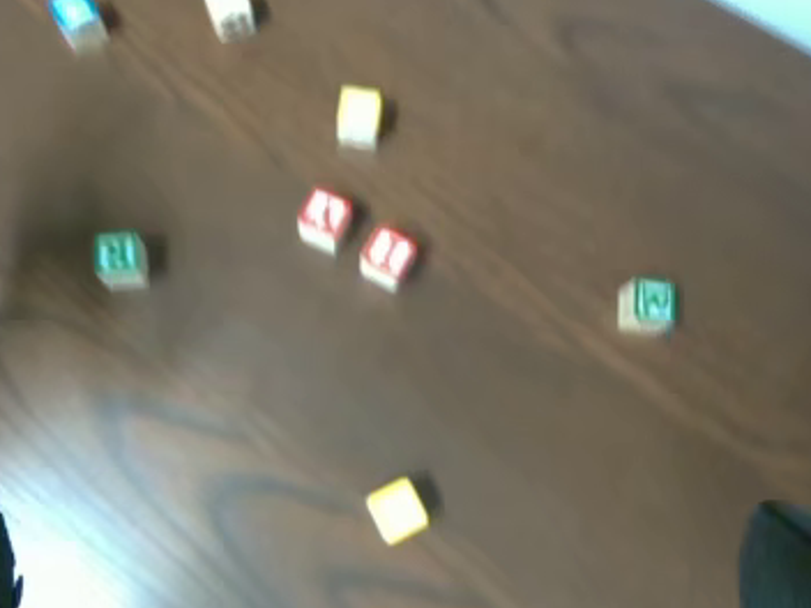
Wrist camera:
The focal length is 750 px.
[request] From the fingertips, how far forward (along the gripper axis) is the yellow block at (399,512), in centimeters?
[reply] 30.3 centimeters
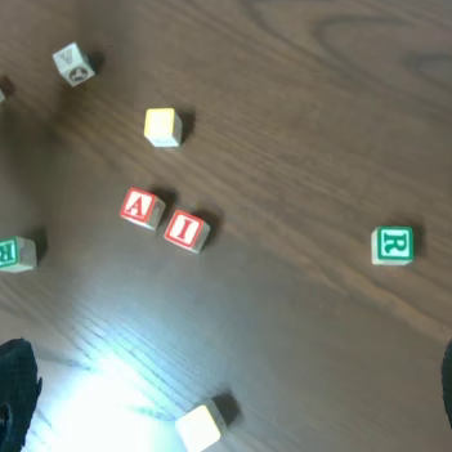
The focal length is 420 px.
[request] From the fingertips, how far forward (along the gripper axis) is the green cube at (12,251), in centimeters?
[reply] 29.8 centimeters
